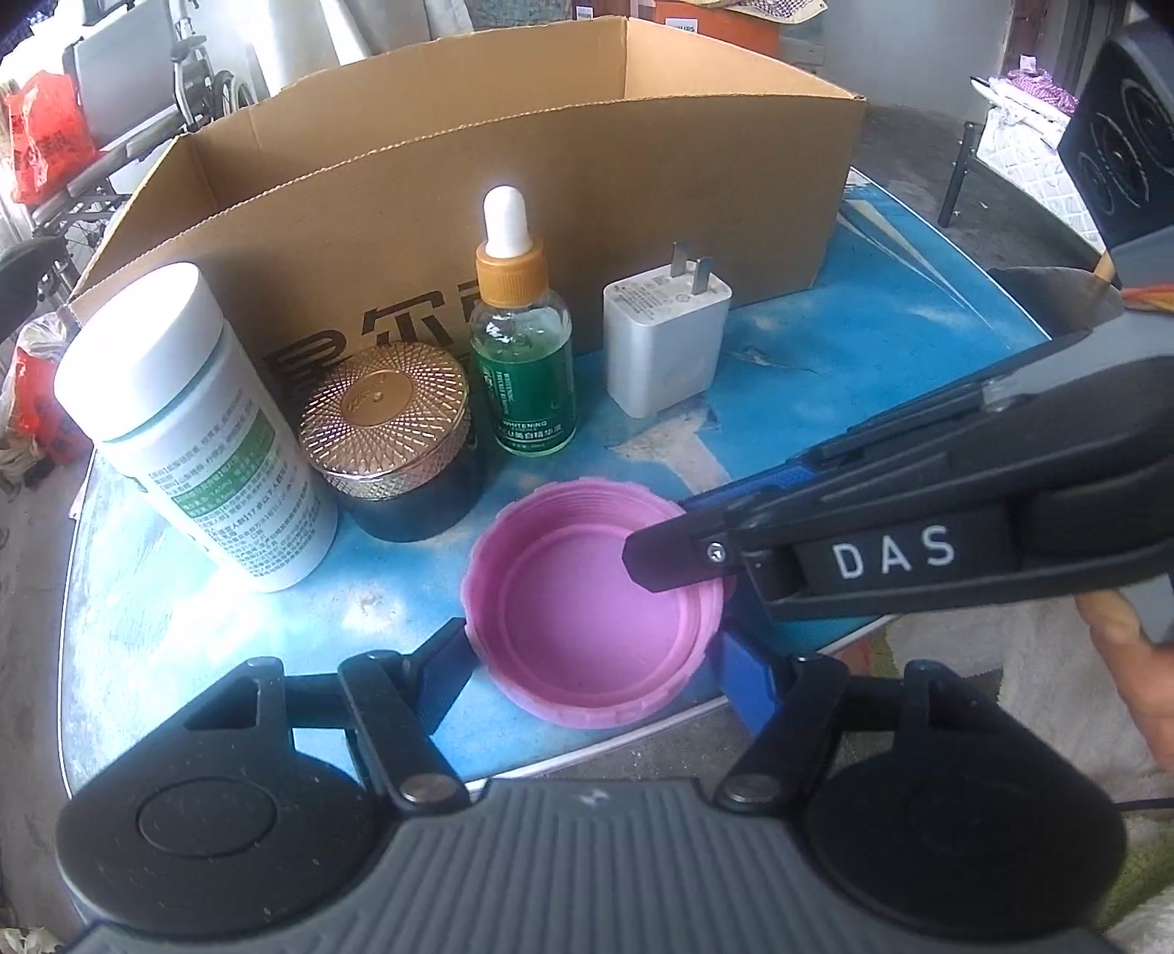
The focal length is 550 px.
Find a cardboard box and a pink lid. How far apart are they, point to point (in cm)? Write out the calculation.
Cardboard box: at (513, 147), depth ≈ 14.7 cm
Pink lid: at (594, 609), depth ≈ 16.3 cm
Difference in the image plane ≈ 14.6 cm
Depth difference = 16.3 - 14.7 = 1.6 cm
Straight-line distance = √(difference in the image plane² + depth difference²) = √(14.6² + 1.6²) = 14.7 cm
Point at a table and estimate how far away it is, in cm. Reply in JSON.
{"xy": [916, 309], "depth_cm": 27.6}
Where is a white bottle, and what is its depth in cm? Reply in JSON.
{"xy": [197, 425], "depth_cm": 11.5}
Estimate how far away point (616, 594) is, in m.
0.165
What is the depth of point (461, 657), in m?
0.138
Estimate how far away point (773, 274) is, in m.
0.254
